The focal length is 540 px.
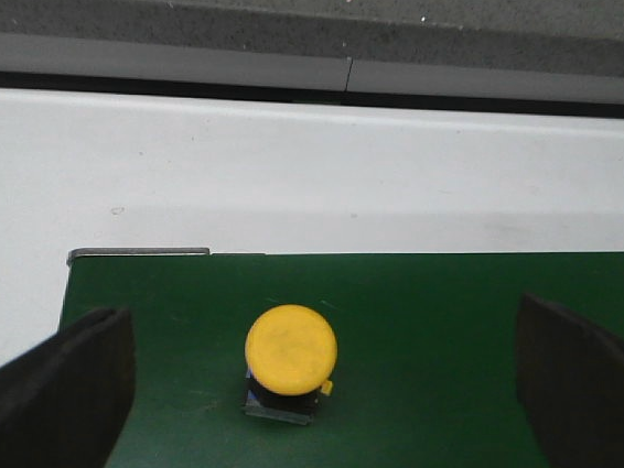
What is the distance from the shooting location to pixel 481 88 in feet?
1.585

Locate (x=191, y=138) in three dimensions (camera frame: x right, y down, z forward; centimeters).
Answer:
(-10.0, -8.0, 44.9)

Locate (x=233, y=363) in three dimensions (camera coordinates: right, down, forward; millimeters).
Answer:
(-42, 69, 294)

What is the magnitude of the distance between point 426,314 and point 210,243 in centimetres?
17.0

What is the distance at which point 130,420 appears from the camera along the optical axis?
0.903ft

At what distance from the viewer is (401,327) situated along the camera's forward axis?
313 mm

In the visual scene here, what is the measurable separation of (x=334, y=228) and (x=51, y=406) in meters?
0.351

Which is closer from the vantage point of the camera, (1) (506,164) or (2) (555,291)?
(2) (555,291)

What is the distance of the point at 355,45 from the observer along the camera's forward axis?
42.5 cm

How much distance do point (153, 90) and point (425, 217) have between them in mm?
257

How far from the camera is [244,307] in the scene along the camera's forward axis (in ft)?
1.015

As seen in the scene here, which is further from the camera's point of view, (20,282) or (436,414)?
(20,282)

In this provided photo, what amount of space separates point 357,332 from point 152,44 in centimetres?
28.0

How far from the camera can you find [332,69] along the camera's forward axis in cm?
45.5

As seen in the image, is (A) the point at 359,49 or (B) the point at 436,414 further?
(A) the point at 359,49

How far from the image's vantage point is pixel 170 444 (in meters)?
0.272

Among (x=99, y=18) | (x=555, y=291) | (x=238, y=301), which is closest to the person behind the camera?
(x=238, y=301)

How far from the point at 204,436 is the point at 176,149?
245mm

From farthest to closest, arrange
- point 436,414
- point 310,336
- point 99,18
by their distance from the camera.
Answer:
point 99,18, point 436,414, point 310,336

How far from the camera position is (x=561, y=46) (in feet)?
1.404

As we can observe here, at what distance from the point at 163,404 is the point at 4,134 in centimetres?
27.9

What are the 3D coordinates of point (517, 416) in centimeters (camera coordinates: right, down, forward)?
(11.0, 9.8, 29.4)

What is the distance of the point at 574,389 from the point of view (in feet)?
0.275
